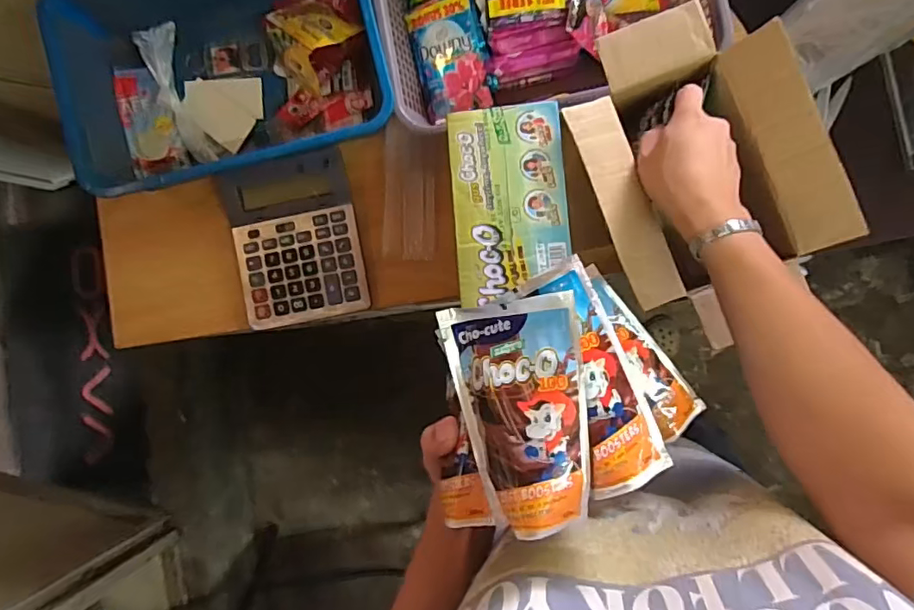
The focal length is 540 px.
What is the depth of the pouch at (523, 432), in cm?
31.6
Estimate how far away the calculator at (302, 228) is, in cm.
63.3
